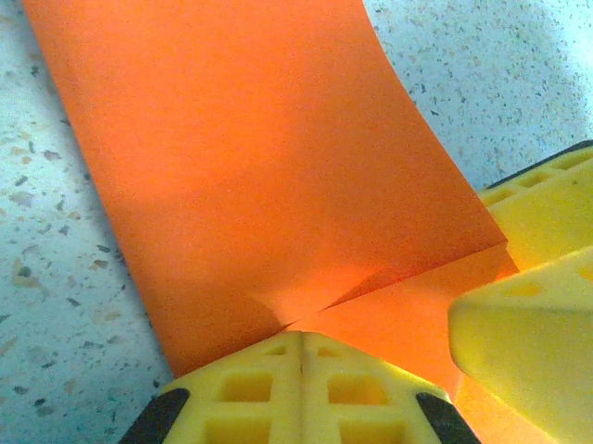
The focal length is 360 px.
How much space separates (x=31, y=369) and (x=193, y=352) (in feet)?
0.100

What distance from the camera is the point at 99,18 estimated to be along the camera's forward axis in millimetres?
77

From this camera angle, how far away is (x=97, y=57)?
0.251ft

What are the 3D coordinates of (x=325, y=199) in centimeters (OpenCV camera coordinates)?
(0.8, -0.6, 10.5)

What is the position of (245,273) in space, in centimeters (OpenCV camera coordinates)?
(-1.3, 1.3, 9.1)

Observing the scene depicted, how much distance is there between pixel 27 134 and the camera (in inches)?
2.77

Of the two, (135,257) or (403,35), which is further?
(403,35)

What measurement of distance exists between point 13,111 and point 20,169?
0.012 meters

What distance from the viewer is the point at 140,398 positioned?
76 mm

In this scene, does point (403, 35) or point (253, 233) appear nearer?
point (253, 233)

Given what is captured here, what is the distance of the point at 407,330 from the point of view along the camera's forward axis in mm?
113

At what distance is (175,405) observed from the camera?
0.059 meters

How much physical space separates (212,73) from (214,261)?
0.047 meters

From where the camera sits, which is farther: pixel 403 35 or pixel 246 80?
pixel 403 35

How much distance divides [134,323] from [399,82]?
111 millimetres

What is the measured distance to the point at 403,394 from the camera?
2.45 inches

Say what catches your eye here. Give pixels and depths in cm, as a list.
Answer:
- sheet [259, 166]: 9.5 cm

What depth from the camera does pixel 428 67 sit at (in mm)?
137
